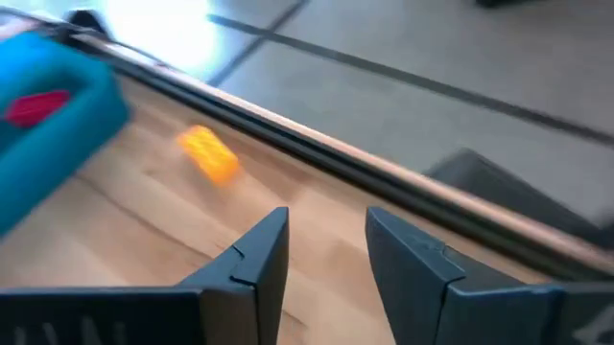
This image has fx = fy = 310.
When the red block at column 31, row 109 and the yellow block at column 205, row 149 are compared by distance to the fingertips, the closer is the yellow block.
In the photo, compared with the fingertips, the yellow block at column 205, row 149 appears higher.
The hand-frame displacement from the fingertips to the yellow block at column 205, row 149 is 11.3 cm left, 3.6 cm down and 21.2 cm forward.
